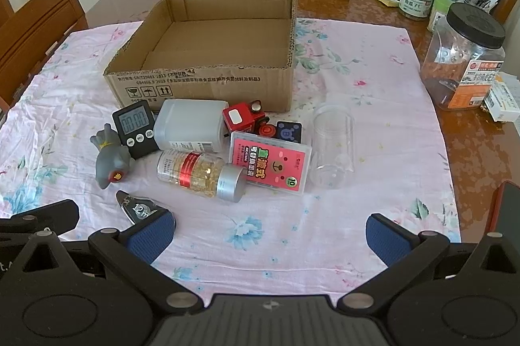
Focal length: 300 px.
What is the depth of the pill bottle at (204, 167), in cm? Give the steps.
True size ≈ 4.2 cm
Opposite edges: (196, 192), (209, 154)
Apparent size = √((209 − 196)² + (192 − 154)²) = 40 px
Distance from the camera = focal length × true size / apparent size = 300 × 4.2 / 40 = 31.5 cm
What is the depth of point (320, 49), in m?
0.475
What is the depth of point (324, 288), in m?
0.258
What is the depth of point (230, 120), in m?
0.323
